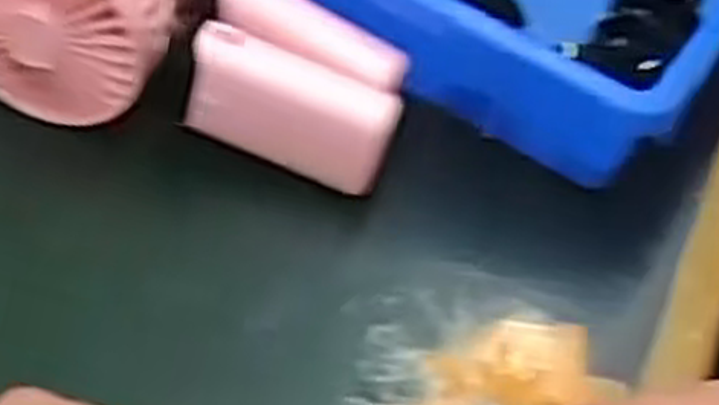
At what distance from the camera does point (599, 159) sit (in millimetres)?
472

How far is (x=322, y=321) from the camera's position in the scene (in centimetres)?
44.2

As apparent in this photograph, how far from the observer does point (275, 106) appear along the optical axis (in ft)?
1.51

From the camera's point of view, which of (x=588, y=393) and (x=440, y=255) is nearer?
(x=588, y=393)

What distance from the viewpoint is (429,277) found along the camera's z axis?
458mm

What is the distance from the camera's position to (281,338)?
44.0 cm

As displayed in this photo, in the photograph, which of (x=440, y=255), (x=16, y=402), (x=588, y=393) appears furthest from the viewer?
(x=440, y=255)

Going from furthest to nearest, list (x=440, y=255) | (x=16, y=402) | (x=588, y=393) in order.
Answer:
(x=440, y=255) → (x=588, y=393) → (x=16, y=402)

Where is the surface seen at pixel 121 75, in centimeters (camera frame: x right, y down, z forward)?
(-9.3, -5.0, 46.9)

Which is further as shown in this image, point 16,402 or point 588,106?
point 588,106

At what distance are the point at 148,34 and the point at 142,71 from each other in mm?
17

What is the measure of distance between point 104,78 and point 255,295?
0.11 metres

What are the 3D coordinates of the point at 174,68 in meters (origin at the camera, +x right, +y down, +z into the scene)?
(-0.077, -0.056, 0.498)

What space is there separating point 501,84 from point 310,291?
0.362 feet

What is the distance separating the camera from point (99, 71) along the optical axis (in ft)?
1.54

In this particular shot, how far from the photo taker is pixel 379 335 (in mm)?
438

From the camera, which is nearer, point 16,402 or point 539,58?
point 16,402

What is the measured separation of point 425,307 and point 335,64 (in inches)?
3.96

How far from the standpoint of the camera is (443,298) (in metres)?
0.45

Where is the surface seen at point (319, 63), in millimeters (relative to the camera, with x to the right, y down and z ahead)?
(-15, -54, 466)

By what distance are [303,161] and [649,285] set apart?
144 millimetres

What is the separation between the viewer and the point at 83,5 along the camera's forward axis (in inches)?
17.66

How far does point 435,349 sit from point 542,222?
0.269ft
